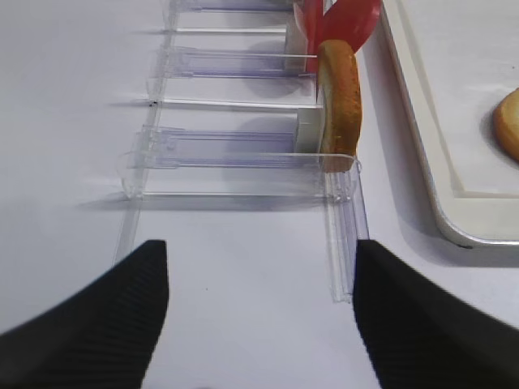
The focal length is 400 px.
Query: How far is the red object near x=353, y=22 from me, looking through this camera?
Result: ~14.0 inches
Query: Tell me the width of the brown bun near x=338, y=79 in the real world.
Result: ~1.0 inches
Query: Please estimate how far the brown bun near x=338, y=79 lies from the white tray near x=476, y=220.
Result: ~6.3 inches
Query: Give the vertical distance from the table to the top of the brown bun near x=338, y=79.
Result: ~3.8 inches
